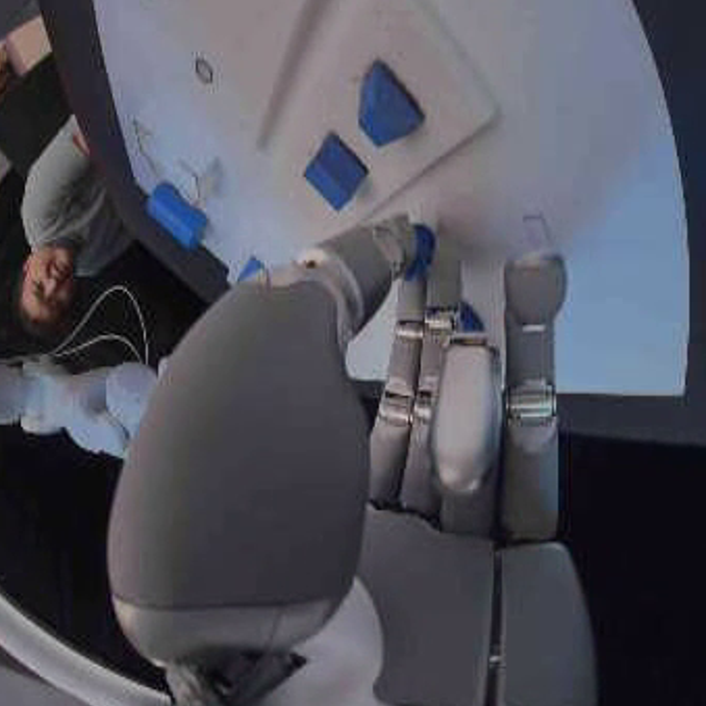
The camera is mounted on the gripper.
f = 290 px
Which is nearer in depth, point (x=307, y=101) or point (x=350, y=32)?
Point (x=350, y=32), by the look of it.
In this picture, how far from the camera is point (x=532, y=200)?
Estimated at 9.1 cm.
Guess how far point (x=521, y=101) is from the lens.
About 6.7 cm from the camera.
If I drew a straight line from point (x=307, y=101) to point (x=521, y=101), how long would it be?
They're about 8.5 cm apart.
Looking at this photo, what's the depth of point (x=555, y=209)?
About 8.7 cm.
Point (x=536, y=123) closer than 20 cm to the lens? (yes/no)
Yes
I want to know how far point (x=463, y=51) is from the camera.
It's 6.4 cm away.
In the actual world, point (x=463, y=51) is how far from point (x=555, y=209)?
Estimated: 5.8 cm.
